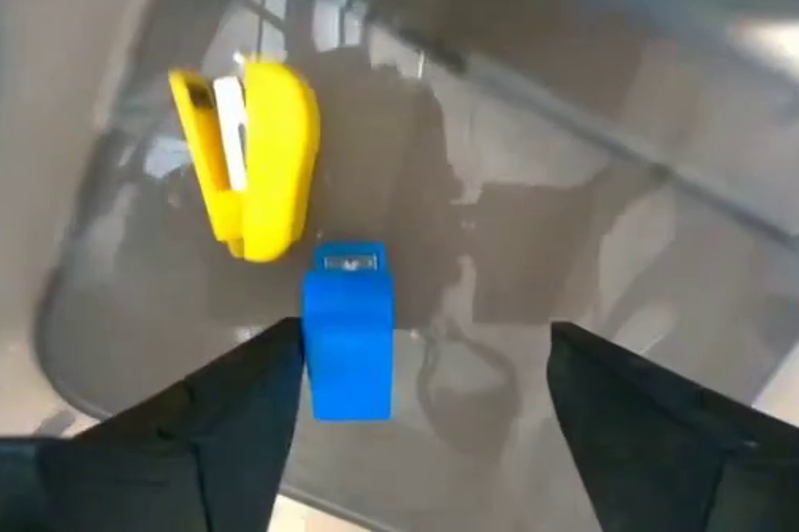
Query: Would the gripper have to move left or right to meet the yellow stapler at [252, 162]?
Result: I'd say left.
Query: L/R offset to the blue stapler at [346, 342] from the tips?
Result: Roughly 1.6 centimeters left for the blue stapler at [346, 342].
